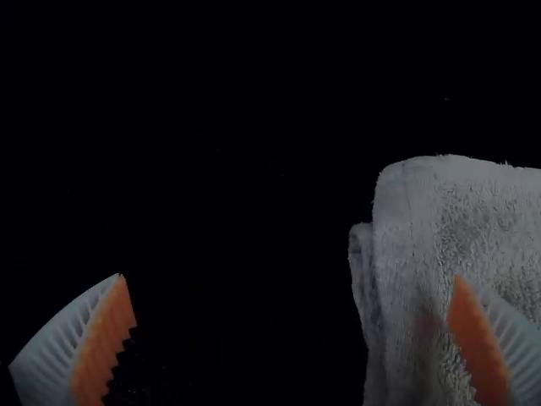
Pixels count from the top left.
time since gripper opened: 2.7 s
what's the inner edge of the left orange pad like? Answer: jagged, like saw teeth
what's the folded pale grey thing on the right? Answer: a towel
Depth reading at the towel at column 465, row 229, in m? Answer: From the lens, the towel at column 465, row 229 is about 0.155 metres away.
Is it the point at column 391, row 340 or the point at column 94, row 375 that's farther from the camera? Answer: Of the two, the point at column 391, row 340 and the point at column 94, row 375, the farther is the point at column 391, row 340.
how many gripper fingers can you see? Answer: two
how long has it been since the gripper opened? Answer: 2.7 s
